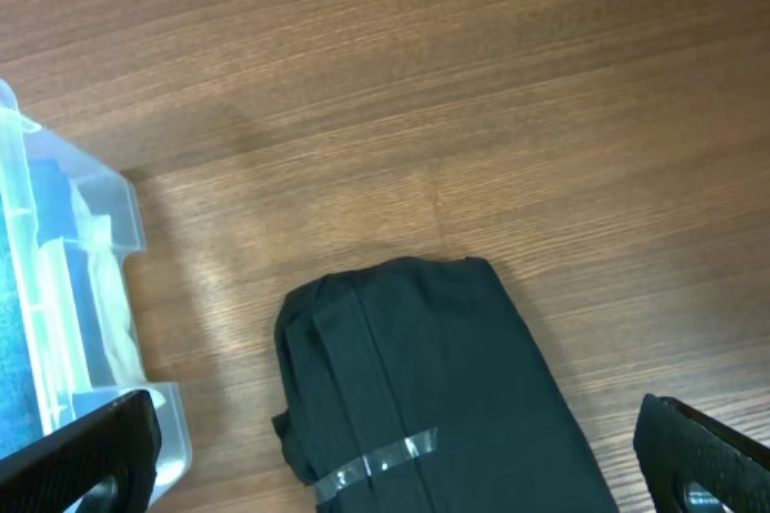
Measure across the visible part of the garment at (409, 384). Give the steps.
Physical span ≈ 17.9 cm
Edges: (283, 384), (557, 384)
Span in pixels = 557 − 283 = 274 px
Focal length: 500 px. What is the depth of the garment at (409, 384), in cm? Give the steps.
Depth = focal length × physical span / span in pixels = 500 × 17.9 / 274 = 32.7 cm
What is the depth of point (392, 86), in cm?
39.0
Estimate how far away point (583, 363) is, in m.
0.350
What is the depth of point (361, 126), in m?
0.387
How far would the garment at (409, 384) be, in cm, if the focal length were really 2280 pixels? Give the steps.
Depth = focal length × physical span / span in pixels = 2280 × 17.9 / 274 = 148.9 cm
